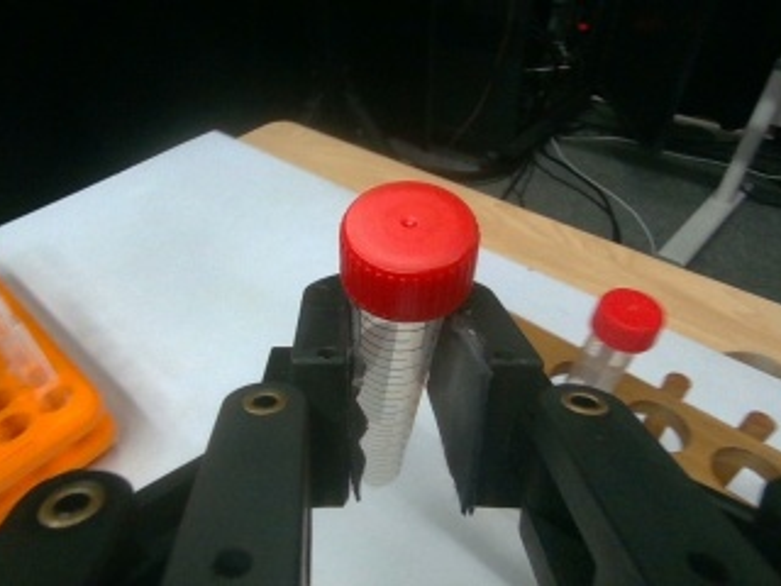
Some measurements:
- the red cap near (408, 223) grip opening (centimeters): 2.1
